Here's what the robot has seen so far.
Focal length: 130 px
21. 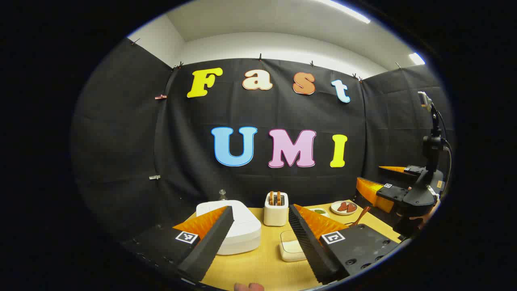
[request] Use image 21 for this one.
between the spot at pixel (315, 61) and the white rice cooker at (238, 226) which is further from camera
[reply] the spot at pixel (315, 61)
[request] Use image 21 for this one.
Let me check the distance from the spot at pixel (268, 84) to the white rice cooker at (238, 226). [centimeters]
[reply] 103.3 cm
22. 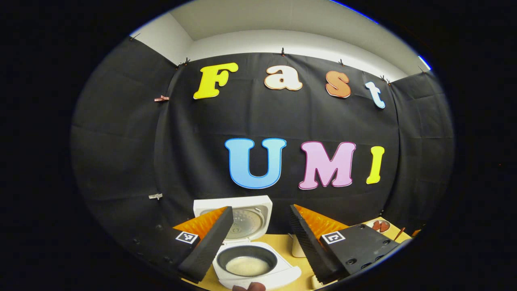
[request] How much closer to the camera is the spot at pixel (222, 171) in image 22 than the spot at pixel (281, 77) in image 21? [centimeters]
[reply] 22.9 cm
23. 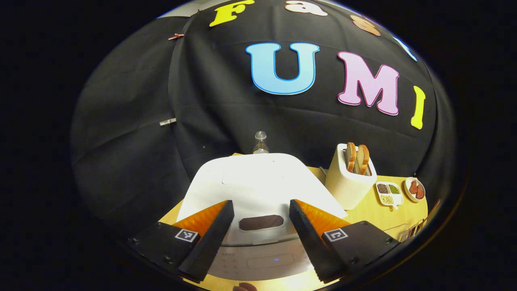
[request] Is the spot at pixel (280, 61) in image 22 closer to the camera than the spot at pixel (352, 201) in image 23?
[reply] no
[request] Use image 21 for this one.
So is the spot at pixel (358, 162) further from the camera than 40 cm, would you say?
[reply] yes
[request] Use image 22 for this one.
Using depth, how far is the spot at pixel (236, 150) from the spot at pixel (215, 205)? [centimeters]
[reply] 41.7 cm
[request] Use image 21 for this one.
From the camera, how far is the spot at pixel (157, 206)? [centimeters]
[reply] 70.7 cm
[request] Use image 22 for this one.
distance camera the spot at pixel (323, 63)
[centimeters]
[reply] 68.1 cm
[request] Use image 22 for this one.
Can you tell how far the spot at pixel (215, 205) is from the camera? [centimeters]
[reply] 29.2 cm
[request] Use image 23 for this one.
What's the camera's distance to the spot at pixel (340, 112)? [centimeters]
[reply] 45.4 cm
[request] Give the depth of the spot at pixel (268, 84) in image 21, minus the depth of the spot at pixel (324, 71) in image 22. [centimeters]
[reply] 21.9 cm
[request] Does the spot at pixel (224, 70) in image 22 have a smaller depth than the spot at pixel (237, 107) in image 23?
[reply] no
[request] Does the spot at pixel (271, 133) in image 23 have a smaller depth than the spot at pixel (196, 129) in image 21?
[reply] yes
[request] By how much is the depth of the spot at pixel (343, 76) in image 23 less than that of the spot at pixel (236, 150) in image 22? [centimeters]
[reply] 30.9 cm
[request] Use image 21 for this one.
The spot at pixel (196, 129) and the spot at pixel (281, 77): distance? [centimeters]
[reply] 82.0 cm
